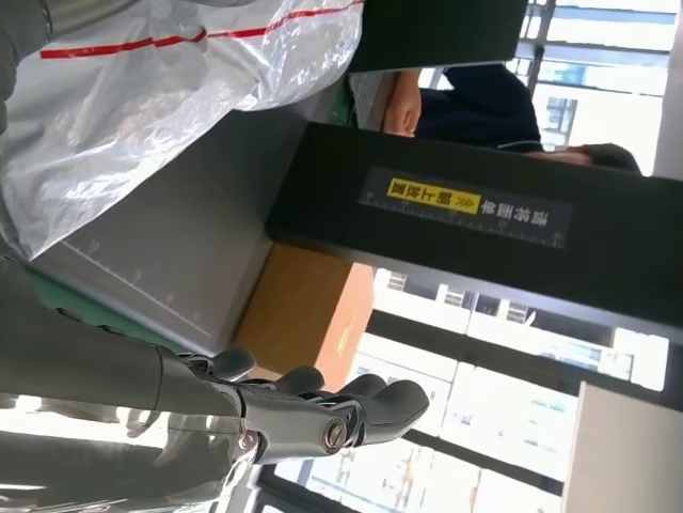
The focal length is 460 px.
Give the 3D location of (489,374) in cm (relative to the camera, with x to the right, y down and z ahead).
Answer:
(93.6, 75.7, 300.7)

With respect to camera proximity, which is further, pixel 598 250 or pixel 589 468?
pixel 589 468

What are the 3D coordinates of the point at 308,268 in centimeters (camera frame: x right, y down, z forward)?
(-3.8, 1.4, 52.0)

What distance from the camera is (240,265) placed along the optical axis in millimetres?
457

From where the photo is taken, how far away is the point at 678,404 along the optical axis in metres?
2.667

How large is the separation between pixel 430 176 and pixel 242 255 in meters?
0.208

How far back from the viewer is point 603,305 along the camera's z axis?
412 millimetres

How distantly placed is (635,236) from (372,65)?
402 millimetres

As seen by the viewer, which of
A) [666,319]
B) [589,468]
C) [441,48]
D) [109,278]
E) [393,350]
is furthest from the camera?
[393,350]

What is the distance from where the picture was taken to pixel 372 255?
46.5cm

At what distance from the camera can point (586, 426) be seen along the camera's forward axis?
98.67 inches

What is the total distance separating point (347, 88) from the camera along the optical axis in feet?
2.261

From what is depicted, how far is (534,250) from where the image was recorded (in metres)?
0.437

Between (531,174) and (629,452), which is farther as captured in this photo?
(629,452)

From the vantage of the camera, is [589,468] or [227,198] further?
[589,468]

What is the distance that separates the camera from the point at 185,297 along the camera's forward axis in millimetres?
377

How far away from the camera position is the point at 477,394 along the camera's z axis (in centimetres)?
296.3

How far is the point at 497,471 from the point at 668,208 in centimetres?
273.3

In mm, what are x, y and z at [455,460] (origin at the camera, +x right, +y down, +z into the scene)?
(682, 1237, 2824)

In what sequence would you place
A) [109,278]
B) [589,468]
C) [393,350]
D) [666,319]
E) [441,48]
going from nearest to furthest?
[109,278], [666,319], [441,48], [589,468], [393,350]

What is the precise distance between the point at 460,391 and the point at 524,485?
2.019ft

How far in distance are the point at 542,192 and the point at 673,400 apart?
2898 mm

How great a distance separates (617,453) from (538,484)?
0.486 m
